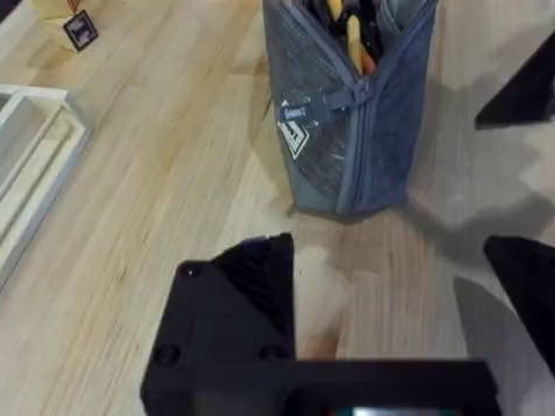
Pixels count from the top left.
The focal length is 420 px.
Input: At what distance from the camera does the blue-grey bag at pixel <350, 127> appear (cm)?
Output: roughly 23.1 centimeters
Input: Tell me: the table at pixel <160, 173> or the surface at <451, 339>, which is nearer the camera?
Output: the surface at <451, 339>
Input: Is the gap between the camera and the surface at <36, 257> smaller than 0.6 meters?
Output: yes
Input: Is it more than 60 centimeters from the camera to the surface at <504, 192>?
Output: no
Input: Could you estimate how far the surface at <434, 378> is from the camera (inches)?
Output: roughly 3.9 inches
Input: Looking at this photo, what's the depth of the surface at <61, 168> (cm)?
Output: roughly 32.8 centimeters
